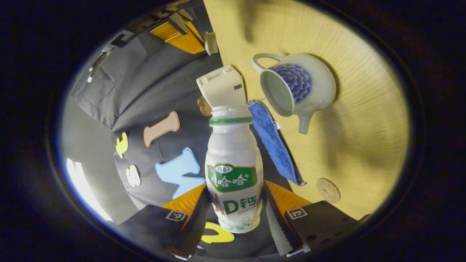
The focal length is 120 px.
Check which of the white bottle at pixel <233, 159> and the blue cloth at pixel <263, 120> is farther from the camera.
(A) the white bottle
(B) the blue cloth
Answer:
B
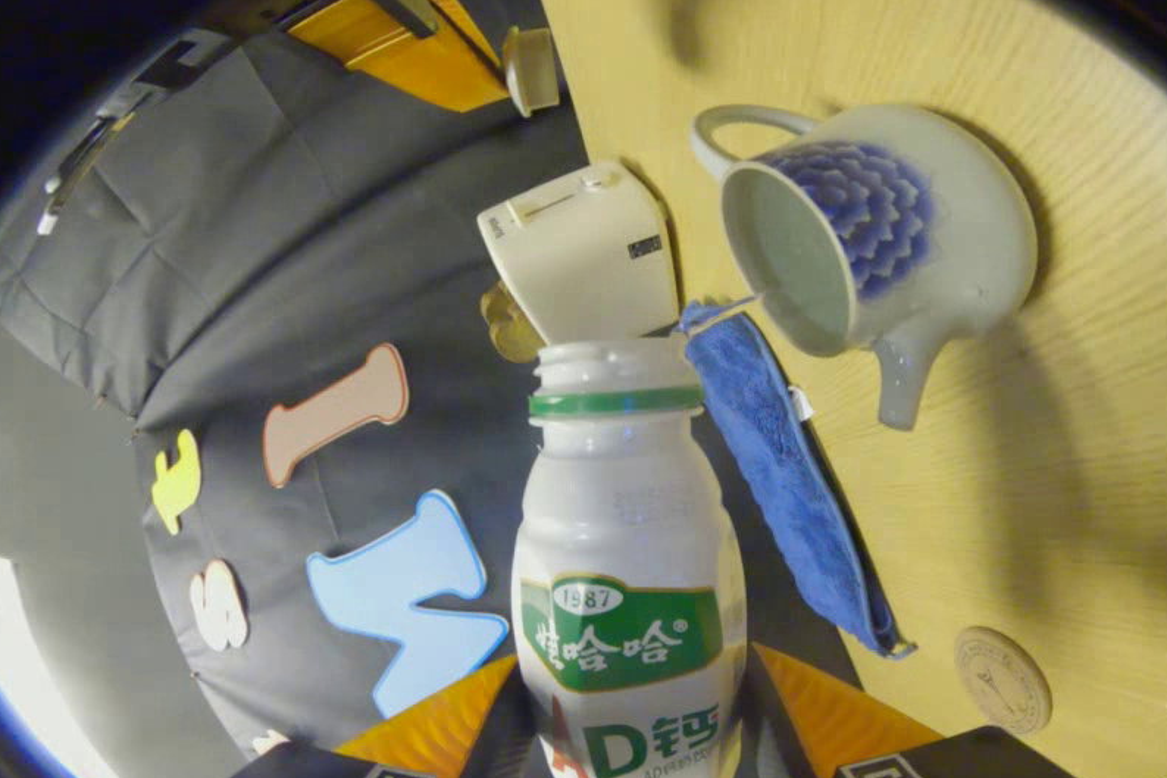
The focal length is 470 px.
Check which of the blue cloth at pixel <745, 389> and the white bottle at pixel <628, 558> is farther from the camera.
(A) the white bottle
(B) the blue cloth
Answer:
B
